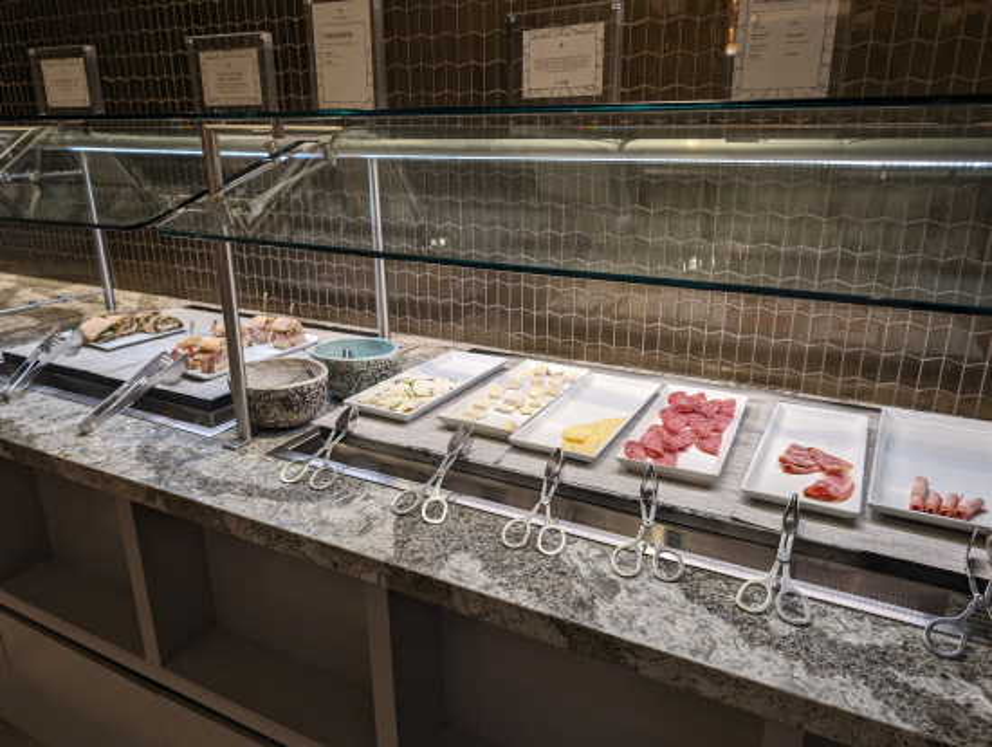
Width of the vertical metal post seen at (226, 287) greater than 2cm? Yes
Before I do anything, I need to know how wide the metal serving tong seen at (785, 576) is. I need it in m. I'd put it at 0.093m.
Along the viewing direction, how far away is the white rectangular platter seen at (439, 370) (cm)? Approximately 214.5cm.
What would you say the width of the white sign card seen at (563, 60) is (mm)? Probably around 178mm.
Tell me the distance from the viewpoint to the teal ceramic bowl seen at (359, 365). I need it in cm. Estimated at 205.8cm.
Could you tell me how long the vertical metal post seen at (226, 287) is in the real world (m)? Around 0.574m long.
